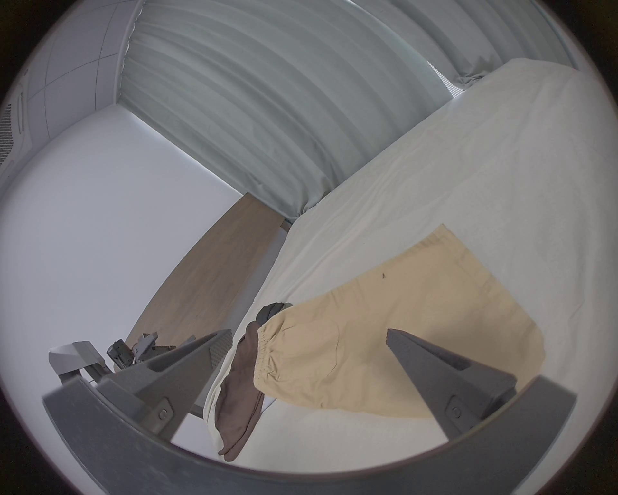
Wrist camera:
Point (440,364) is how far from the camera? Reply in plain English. Seen from the camera, point (440,364) lies at a depth of 4.6 cm.
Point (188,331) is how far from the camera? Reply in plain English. Seen from the camera, point (188,331) lies at a depth of 69.2 cm.
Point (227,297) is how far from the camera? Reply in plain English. Seen from the camera, point (227,297) lies at a depth of 89.2 cm.
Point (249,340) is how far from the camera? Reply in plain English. Seen from the camera, point (249,340) lies at a depth of 49.7 cm.
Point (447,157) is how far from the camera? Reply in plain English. Seen from the camera, point (447,157) lies at a depth of 33.7 cm.
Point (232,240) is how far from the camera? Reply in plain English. Seen from the camera, point (232,240) lies at a depth of 106.6 cm.
